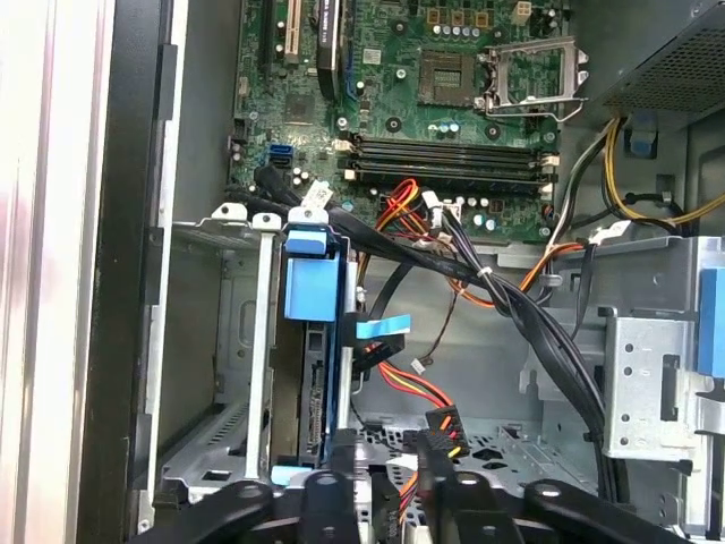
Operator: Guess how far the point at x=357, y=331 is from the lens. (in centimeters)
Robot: 17.3 centimetres
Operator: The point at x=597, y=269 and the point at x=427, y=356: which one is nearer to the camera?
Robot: The point at x=597, y=269
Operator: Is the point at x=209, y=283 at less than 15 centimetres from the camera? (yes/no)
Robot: No
